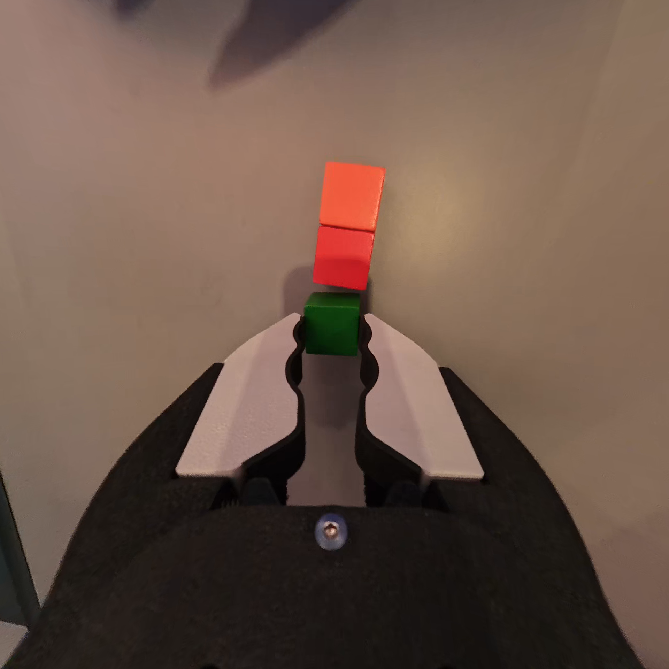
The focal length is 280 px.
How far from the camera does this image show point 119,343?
0.18m

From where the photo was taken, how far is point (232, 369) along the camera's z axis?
0.300 ft

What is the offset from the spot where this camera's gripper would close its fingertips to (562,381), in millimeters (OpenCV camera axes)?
(124, 33, 7)

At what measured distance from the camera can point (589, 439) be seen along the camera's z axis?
15.7 cm

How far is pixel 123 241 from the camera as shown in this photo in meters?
0.17

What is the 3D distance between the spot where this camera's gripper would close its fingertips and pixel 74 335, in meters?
0.18

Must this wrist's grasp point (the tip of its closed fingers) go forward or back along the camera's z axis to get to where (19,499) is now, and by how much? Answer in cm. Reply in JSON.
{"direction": "forward", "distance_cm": 9.1}

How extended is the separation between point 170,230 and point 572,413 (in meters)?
0.25

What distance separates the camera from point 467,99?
0.413 ft

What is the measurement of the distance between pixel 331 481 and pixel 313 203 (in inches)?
6.76

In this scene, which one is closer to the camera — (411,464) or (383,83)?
(411,464)

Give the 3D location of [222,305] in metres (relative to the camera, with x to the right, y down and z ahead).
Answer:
(-0.067, -0.017, 0.167)

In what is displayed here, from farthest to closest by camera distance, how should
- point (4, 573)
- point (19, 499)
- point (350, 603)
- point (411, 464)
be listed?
point (4, 573) → point (19, 499) → point (411, 464) → point (350, 603)

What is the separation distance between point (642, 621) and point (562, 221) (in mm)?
261

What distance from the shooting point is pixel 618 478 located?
160 mm

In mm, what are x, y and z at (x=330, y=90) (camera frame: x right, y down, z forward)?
(-2, -115, 132)

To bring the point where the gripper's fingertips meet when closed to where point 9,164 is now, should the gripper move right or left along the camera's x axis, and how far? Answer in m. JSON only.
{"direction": "left", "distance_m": 0.187}

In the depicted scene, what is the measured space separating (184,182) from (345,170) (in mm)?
94

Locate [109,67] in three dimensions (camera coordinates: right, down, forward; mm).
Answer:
(-114, -135, 142)

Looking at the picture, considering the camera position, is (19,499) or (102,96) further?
(19,499)

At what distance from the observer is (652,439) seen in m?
0.15

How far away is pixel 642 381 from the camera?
0.14 meters

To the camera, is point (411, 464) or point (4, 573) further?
point (4, 573)

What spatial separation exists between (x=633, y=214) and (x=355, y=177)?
0.421 ft

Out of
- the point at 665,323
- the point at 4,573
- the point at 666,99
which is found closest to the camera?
the point at 666,99

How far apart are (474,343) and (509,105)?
110mm

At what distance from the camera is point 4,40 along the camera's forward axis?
14.6 cm
